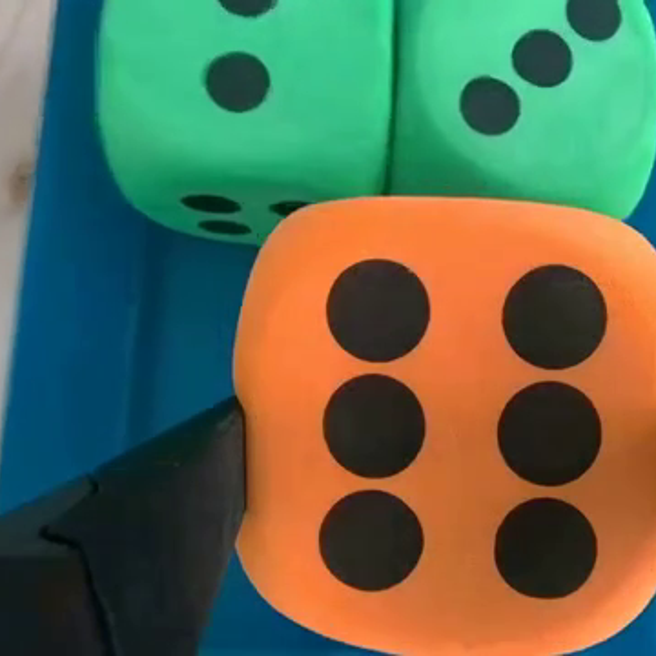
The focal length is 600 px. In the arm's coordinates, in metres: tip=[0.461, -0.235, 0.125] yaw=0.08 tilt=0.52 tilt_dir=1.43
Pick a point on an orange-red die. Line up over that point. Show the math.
Orange-red die: at (460, 343)
Spot straight below the gripper: (471, 424)
Gap right in the picture ≈ -0.004 m
Gap up in the picture ≈ 0.013 m
Picture right, in the arm's axes = (cos(yaw), sin(yaw)) = (cos(0.08), sin(0.08)) = (0.997, 0.080)
Picture up, in the arm's axes = (-sin(yaw), cos(yaw)) = (-0.080, 0.997)
Move = gap right × picture right + gap up × picture up = -0.004 × (0.997, 0.080) + 0.013 × (-0.080, 0.997) = (-0.005, 0.013) m
Target = tip + move = (0.461, -0.235) + (-0.005, 0.013) = (0.456, -0.222) m
Length of the move = √((-0.005)² + 0.013²) = 0.014 m
Lined up before the move (within 0.02 m)? 0.014 < 0.02, so yes
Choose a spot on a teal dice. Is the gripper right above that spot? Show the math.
Teal dice: at (285, 102)
Spot straight below the gripper: (471, 424)
Gap right in the picture ≈ -0.039 m
Gap up in the picture ≈ 0.083 m
Picture right, in the arm's axes = (cos(yaw), sin(yaw)) = (cos(0.08), sin(0.08)) = (0.997, 0.080)
Picture up, in the arm's axes = (-sin(yaw), cos(yaw)) = (-0.080, 0.997)
Move = gap right × picture right + gap up × picture up = -0.039 × (0.997, 0.080) + 0.083 × (-0.080, 0.997) = (-0.046, 0.080) m
Target = tip + move = (0.461, -0.235) + (-0.046, 0.080) = (0.415, -0.155) m
Length of the move = √((-0.046)² + 0.080²) = 0.092 m
Lined up (within 0.02 m)? 0.092 ≥ 0.02, so no
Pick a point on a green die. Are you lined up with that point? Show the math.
Green die: at (245, 82)
Spot straight below the gripper: (471, 424)
Gap right in the picture ≈ -0.050 m
Gap up in the picture ≈ 0.088 m
Picture right, in the arm's axes = (cos(yaw), sin(yaw)) = (cos(0.08), sin(0.08)) = (0.997, 0.080)
Picture up, in the arm's axes = (-sin(yaw), cos(yaw)) = (-0.080, 0.997)
Move = gap right × picture right + gap up × picture up = -0.050 × (0.997, 0.080) + 0.088 × (-0.080, 0.997) = (-0.057, 0.084) m
Target = tip + move = (0.461, -0.235) + (-0.057, 0.084) = (0.404, -0.151) m
Length of the move = √((-0.057)² + 0.084²) = 0.102 m
Lined up (within 0.02 m)? 0.102 ≥ 0.02, so no
